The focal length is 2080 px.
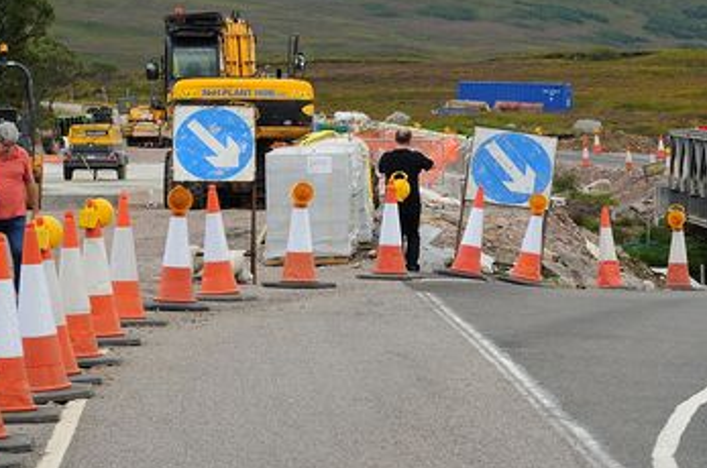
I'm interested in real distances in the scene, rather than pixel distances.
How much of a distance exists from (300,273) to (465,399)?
27.7 feet

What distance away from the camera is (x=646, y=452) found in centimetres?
1121

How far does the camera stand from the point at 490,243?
29495 millimetres

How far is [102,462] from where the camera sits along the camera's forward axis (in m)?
10.9

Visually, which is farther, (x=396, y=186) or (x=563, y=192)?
(x=563, y=192)

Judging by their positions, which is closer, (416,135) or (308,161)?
(308,161)

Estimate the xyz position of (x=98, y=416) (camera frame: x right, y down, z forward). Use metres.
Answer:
(-1.51, 1.08, 12.57)

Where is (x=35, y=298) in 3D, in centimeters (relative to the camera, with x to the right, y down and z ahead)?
(-199, 40, 1326)

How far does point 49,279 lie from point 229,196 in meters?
25.4

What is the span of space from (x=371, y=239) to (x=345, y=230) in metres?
2.06

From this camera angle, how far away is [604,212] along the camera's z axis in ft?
80.0

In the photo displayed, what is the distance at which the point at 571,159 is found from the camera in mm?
69743

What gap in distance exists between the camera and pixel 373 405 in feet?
42.2

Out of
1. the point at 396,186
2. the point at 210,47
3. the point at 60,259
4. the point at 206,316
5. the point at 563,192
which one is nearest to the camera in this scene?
the point at 60,259

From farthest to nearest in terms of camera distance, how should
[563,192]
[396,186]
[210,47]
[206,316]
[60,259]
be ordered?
[563,192]
[210,47]
[396,186]
[206,316]
[60,259]

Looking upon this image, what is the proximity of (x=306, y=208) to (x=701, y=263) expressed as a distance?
24.3 metres

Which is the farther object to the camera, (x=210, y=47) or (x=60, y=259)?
(x=210, y=47)

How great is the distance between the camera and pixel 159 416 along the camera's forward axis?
41.0ft

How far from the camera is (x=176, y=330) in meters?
17.6

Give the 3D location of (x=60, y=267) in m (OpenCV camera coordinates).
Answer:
(-2.14, 0.24, 15.41)

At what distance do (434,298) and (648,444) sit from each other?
31.2ft

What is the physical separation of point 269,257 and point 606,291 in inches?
169

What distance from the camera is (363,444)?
11.4 metres
